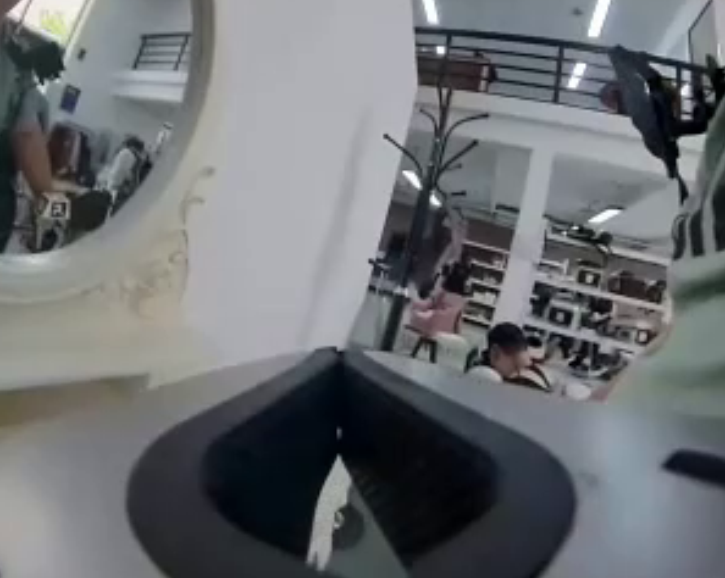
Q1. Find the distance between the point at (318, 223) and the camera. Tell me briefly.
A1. 4.1 ft or so.

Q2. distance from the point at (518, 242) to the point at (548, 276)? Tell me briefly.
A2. About 1.8 ft, straight-line.

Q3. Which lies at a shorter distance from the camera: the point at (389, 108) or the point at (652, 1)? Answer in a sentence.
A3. The point at (389, 108) is nearer the lens.

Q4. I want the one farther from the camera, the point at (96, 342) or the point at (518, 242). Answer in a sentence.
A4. It's the point at (518, 242).

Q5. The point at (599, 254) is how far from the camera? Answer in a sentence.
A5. The point at (599, 254) sits about 11.9 ft away.

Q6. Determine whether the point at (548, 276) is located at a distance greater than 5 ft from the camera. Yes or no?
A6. yes

